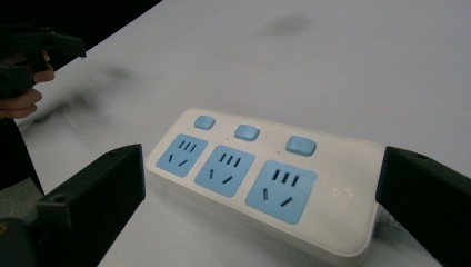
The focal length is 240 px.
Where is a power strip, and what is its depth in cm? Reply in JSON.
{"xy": [284, 175], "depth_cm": 14.6}
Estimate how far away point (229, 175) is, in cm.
16.0
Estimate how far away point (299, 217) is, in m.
0.127
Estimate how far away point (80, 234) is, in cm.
6.0
